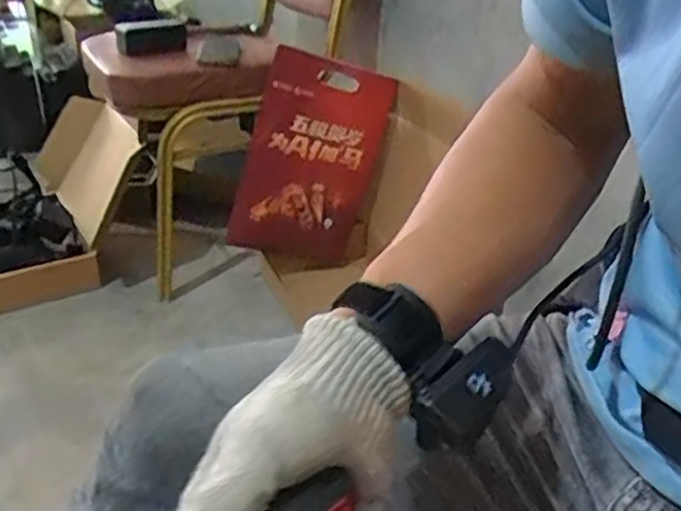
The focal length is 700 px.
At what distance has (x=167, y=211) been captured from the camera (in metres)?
1.36

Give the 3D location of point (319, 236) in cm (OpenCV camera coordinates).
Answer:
(-4.2, -3.9, 144.0)

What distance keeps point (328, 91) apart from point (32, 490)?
858mm

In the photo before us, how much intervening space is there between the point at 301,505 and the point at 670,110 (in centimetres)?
22.7

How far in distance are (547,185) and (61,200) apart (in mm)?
1162

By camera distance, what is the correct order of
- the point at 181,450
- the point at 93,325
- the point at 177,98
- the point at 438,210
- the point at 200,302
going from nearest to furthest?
1. the point at 438,210
2. the point at 181,450
3. the point at 177,98
4. the point at 93,325
5. the point at 200,302

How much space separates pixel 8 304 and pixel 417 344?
1.05 meters

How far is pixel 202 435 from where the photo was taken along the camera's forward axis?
0.55 metres

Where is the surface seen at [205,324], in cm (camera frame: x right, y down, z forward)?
(-26.6, 13.5, 138.7)

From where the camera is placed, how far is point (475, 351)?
0.39 meters

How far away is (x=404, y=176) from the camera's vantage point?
4.894ft

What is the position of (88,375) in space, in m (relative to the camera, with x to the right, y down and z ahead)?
(-0.421, 0.200, 1.174)

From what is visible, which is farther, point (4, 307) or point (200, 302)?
point (200, 302)

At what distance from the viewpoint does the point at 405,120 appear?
143.9cm

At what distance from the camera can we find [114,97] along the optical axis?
3.295 feet

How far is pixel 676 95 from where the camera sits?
0.865ft

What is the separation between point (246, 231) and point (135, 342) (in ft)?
0.97

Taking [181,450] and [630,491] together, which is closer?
[630,491]

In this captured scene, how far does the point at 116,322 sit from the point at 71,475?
332mm

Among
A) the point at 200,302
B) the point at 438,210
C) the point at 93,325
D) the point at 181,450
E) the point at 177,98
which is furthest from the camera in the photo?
the point at 200,302

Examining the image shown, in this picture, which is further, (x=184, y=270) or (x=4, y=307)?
(x=184, y=270)

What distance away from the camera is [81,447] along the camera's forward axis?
1039mm

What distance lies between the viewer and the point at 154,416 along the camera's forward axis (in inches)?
21.61
